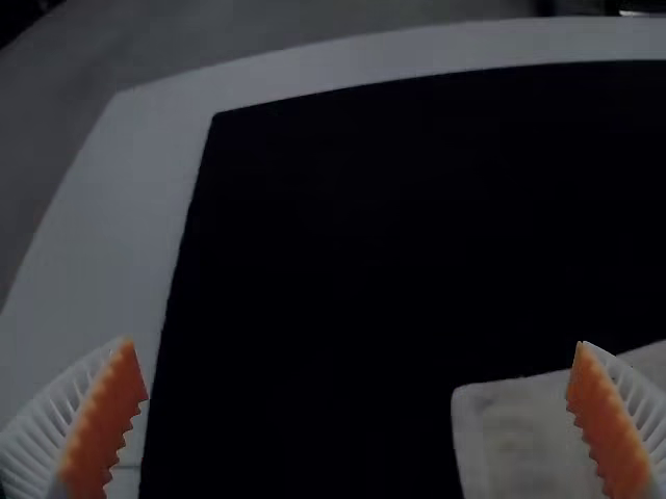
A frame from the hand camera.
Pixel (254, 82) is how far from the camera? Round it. 88 centimetres
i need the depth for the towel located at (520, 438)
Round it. 36 centimetres
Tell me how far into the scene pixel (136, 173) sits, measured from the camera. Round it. 73 centimetres
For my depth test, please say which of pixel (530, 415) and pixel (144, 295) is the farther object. pixel (144, 295)
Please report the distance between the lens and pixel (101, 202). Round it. 69 centimetres
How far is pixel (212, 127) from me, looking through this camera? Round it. 77 centimetres
